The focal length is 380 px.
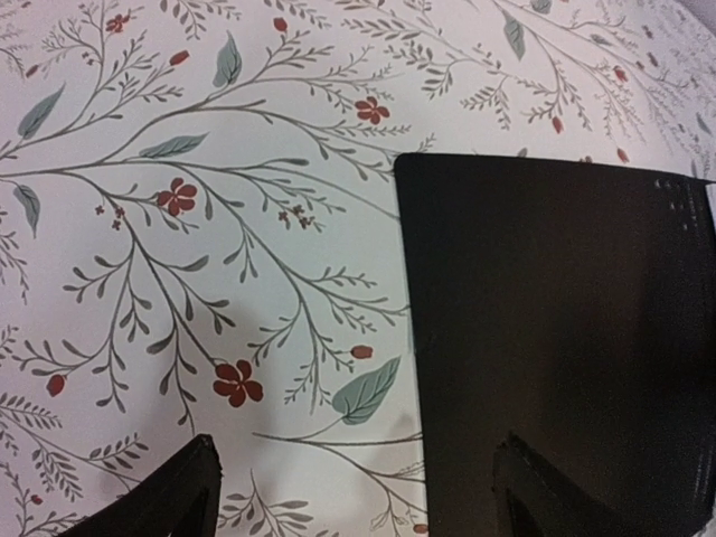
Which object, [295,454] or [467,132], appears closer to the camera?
[295,454]

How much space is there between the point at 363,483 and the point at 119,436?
0.101m

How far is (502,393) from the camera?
0.506 feet

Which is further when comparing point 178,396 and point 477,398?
point 477,398

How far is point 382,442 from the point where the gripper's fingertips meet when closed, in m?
0.054

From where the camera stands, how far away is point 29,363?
116mm

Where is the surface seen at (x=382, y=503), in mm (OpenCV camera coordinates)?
(11, 101, 138)

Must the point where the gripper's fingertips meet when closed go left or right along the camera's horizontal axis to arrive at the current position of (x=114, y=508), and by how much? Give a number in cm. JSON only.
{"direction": "left", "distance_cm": 4.7}

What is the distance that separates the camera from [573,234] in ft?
0.567

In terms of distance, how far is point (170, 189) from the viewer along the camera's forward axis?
5.44 inches

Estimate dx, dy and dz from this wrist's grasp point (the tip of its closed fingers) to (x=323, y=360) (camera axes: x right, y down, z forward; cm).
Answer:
(-1.2, -1.5, 4.9)

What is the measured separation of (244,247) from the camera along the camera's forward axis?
141mm

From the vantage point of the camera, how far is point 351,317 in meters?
0.146

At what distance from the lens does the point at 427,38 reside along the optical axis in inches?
6.78

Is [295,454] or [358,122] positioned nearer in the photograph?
[295,454]

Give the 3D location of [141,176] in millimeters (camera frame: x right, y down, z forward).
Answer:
(-87, -35, 136)

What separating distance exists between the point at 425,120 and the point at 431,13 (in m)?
0.073

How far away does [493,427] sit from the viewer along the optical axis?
0.497 feet

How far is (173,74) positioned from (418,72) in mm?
115

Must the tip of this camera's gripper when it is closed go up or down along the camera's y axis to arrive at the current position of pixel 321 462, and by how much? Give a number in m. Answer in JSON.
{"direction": "down", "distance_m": 0.026}

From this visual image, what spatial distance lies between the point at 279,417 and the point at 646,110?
1.002ft

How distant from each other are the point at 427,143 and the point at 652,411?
21.0 cm

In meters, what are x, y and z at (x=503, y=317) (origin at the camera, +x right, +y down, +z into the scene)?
(0.066, 0.024, 0.159)

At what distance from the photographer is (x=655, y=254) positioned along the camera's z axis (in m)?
0.187

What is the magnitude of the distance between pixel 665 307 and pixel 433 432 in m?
0.172
